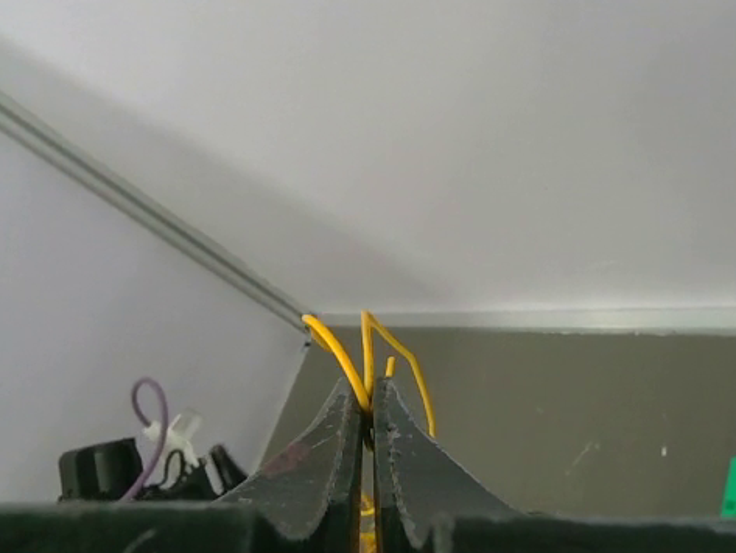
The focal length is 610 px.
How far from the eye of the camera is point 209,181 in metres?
0.748

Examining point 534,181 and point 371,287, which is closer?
point 534,181

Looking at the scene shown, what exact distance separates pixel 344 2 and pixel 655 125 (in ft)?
0.772

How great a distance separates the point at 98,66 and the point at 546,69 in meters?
0.441

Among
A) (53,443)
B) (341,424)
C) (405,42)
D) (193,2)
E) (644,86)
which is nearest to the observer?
(341,424)

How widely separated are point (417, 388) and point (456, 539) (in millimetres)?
748

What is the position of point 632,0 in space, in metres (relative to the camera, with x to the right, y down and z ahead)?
(0.154, -0.160, 0.355)

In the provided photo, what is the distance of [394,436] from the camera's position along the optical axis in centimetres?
10.2

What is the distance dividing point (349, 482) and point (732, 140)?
0.433 meters

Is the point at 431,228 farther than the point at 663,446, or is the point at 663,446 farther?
the point at 431,228

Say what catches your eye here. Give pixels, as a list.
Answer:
- yellow strand [336,352]

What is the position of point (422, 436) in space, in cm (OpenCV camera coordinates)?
(0.9, 2.7, 10.2)

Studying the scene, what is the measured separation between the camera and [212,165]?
2.340 feet

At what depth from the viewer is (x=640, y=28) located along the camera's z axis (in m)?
0.369

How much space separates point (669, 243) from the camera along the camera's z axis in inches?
20.95

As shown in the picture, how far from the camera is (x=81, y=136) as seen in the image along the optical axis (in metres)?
0.769

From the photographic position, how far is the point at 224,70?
550 millimetres

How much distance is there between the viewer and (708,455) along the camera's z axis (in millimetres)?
502
